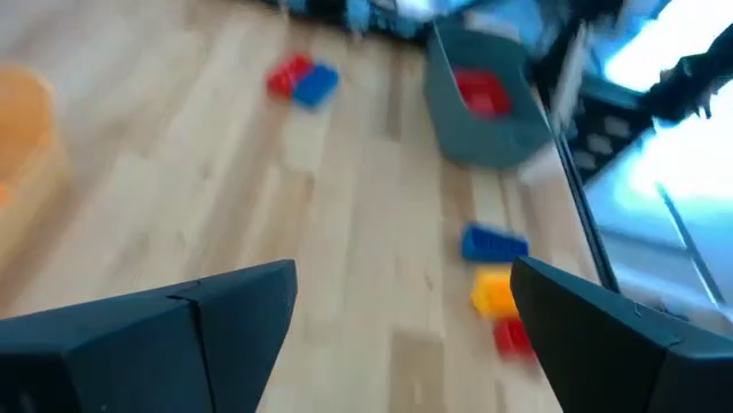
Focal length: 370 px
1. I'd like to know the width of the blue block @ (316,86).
About 1.3 inches across.
